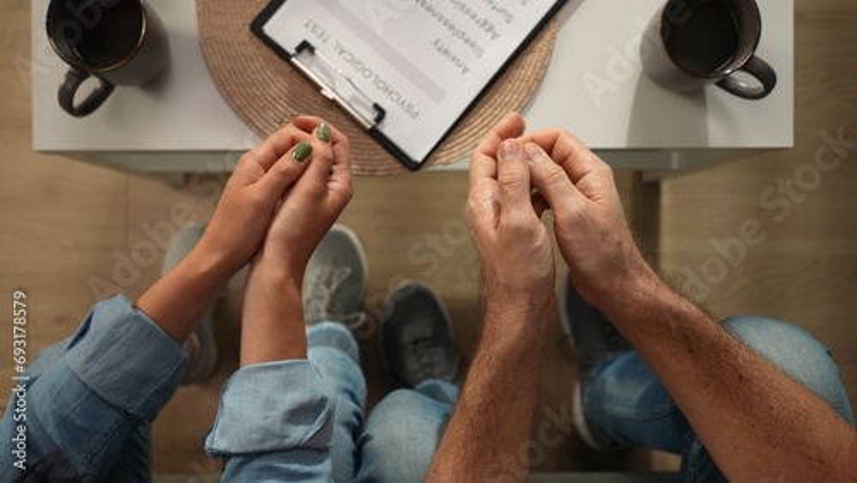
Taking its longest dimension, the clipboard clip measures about 11.7 centimetres.
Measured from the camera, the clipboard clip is 104.7 centimetres away.
